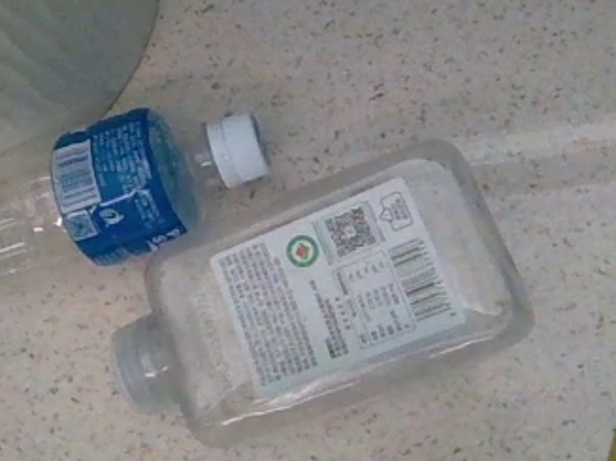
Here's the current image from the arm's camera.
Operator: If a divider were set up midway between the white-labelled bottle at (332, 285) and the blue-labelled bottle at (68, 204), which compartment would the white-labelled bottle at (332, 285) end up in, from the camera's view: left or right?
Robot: right
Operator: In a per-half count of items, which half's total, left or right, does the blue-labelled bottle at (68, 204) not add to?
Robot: right
